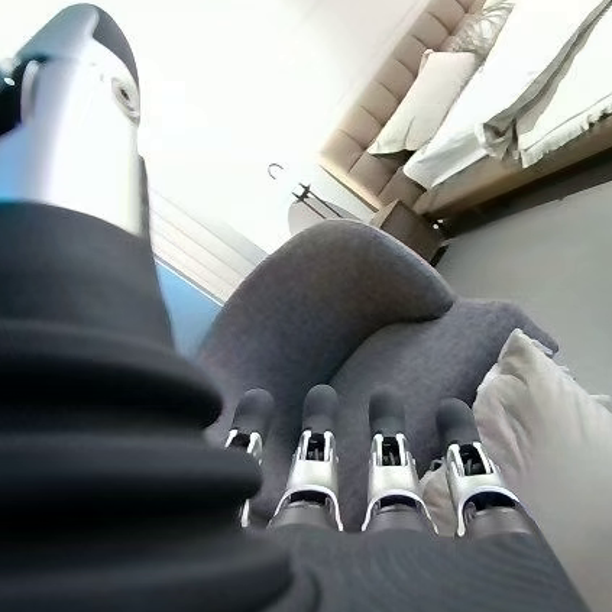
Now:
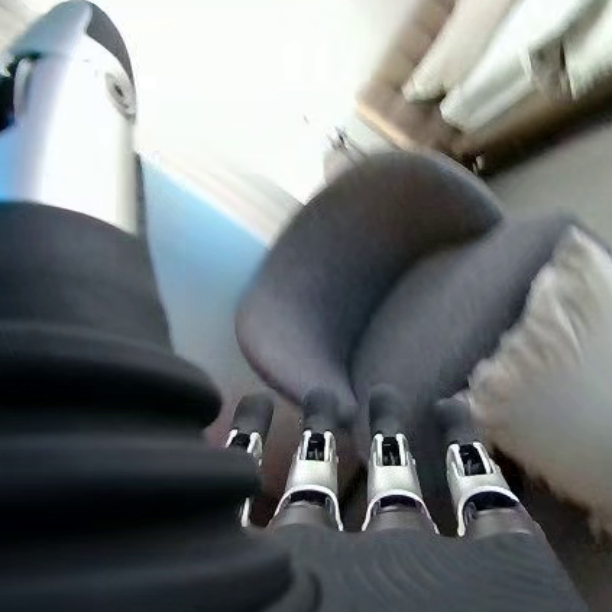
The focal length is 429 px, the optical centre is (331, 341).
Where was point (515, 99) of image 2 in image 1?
[473, 165]
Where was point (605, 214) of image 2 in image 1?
[556, 288]
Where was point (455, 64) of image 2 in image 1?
[418, 127]
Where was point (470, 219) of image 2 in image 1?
[421, 303]
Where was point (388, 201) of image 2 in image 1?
[344, 274]
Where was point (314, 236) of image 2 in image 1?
[271, 303]
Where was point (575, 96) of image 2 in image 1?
[526, 167]
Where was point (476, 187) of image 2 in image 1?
[428, 270]
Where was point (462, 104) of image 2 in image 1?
[424, 167]
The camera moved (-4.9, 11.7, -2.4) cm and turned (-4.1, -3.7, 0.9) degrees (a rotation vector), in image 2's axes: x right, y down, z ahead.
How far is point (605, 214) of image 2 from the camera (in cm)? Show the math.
Same point in image 1: (556, 288)
Lens distortion: small
Corrected for the turn = (556, 288) rotated by (4.1, 3.7, -0.9) degrees = (594, 250)
Disparity in y = 250 - 214 = 36 px
Pixels from centre = 250 - 341 = -91 px
Depth = (focal length * move down - pixels from centre * move ahead) / disparity = (429 * 11.7 - (-91) * (-2.4)) / 36 = (5019.3 - 218.4) / 36 = 4800.9 / 36 = 133.4 cm
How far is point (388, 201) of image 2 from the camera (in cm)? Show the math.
Same point in image 1: (344, 274)
Lens distortion: small
Corrected for the turn = (344, 274) rotated by (4.1, 3.7, -0.9) degrees = (371, 241)
Disparity in y = 241 - 201 = 40 px
Pixels from centre = 241 - 341 = -100 px
Depth = (focal length * move down - pixels from centre * move ahead) / disparity = (429 * 11.7 - (-100) * (-2.4)) / 40 = (5019.3 - 240) / 40 = 4779.3 / 40 = 119.5 cm
